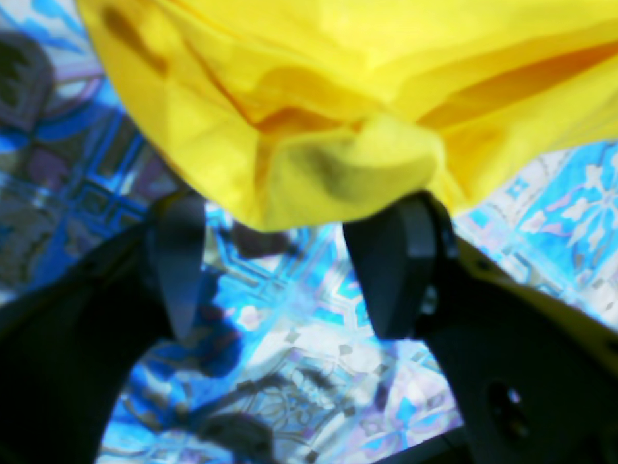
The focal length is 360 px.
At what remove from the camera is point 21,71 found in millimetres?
95

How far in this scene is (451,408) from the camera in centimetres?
23.7

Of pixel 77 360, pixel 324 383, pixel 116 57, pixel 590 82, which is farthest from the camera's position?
pixel 324 383

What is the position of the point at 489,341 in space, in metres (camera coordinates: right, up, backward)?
(0.036, -0.022, -0.074)

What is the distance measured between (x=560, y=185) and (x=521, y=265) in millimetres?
46

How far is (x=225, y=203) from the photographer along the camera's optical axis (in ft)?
0.358

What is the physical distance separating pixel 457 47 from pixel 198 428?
0.197 m

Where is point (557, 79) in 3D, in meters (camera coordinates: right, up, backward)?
(0.091, 0.056, -0.133)

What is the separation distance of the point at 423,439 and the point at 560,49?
0.234 meters

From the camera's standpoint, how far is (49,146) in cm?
10.4

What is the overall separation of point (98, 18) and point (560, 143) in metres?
0.169

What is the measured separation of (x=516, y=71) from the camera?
13.2 centimetres

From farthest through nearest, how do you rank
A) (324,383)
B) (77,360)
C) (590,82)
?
(324,383) > (590,82) > (77,360)

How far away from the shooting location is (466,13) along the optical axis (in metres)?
0.117

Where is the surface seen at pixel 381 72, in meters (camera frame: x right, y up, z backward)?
(0.023, 0.052, -0.118)

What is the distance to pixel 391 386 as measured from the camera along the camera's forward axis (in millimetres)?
208

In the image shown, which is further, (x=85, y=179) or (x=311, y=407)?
(x=311, y=407)

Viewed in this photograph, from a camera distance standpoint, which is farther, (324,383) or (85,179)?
(324,383)

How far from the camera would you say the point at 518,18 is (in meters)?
0.123

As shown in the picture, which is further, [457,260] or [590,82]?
[590,82]

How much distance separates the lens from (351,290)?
0.167 m

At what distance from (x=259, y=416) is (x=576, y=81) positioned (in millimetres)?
201

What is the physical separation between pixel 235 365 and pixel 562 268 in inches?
7.55
